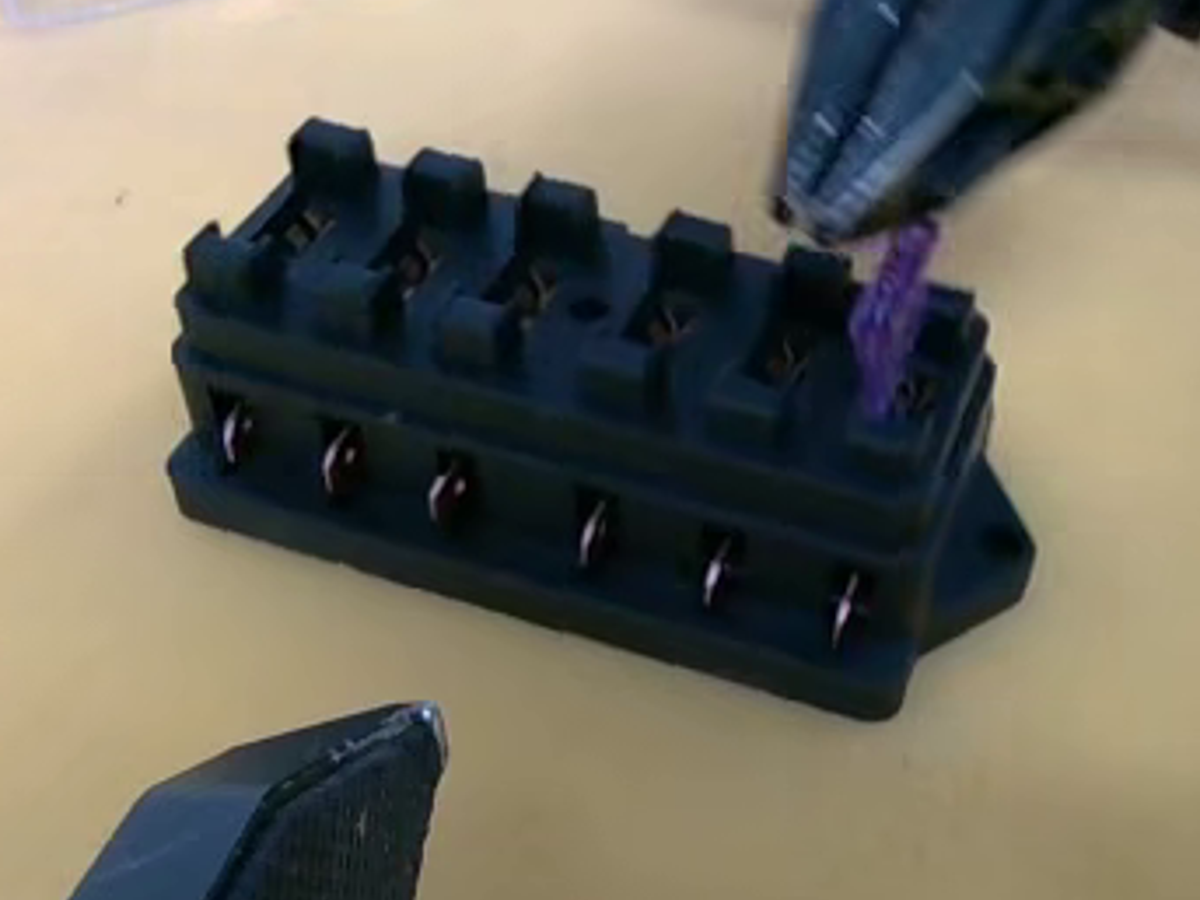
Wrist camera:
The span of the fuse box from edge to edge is forty-eight millimetres.
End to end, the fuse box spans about one hundred four millimetres.
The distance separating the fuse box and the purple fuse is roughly thirty-seven millimetres.
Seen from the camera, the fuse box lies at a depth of one hundred fifty-four millimetres.
